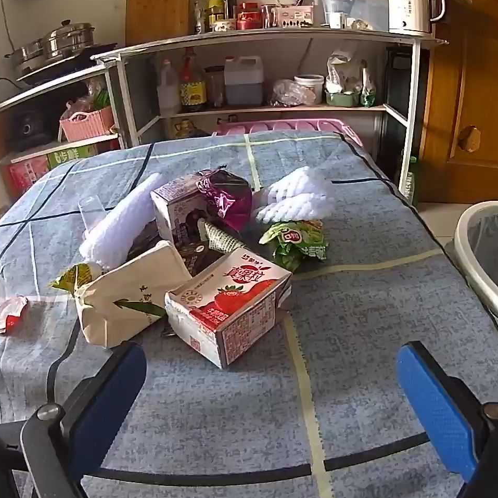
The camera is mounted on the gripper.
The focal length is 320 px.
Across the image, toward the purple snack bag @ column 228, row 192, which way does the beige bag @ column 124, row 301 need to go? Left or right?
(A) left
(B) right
B
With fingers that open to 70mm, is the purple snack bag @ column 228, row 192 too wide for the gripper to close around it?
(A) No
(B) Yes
A
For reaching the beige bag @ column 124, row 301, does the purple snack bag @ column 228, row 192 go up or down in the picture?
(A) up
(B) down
B
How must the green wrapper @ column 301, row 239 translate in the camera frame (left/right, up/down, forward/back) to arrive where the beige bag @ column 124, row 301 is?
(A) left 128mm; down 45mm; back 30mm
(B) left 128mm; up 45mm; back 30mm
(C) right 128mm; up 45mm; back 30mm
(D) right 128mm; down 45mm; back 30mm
A
